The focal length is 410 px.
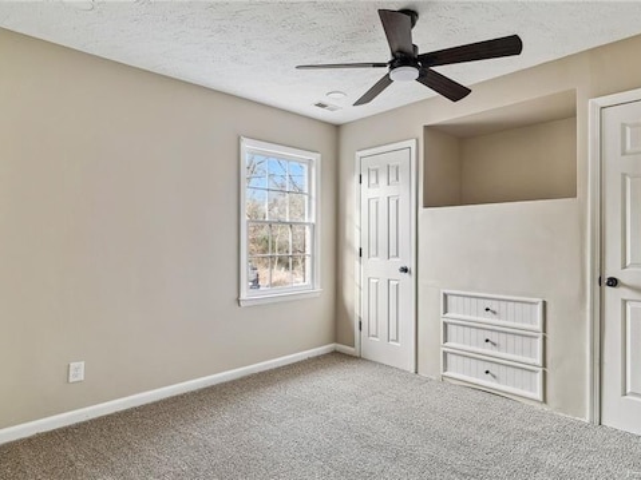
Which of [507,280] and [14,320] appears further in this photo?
[507,280]

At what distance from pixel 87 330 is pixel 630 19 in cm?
402

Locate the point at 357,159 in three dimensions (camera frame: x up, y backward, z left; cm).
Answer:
(86, -441, -41)

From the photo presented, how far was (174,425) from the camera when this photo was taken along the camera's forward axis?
2.86m

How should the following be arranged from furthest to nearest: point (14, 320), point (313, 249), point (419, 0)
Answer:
1. point (313, 249)
2. point (14, 320)
3. point (419, 0)

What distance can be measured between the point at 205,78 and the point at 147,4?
1028mm

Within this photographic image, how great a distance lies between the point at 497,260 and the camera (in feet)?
10.7

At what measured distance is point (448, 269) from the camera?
11.9 feet

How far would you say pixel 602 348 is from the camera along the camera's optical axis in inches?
106

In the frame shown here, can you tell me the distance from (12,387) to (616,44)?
4.46 m

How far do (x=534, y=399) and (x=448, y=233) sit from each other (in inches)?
57.7

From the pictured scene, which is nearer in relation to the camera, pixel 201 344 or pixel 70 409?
pixel 70 409

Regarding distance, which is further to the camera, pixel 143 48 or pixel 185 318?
pixel 185 318

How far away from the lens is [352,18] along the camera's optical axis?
243 centimetres

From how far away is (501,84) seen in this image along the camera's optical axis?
3246 millimetres

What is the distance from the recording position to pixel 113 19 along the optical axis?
2.52 meters

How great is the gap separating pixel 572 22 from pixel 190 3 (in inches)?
87.8

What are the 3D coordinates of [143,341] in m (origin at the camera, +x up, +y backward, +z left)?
(-0.78, -3.25, 1.34)

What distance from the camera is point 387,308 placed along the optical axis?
4133 mm

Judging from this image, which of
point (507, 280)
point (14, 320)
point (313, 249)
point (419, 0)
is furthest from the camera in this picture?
point (313, 249)

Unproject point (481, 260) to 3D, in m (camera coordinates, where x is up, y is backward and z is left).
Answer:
(-0.17, -3.38, -1.34)

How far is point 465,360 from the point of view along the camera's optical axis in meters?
3.50

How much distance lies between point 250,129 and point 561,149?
2803 mm
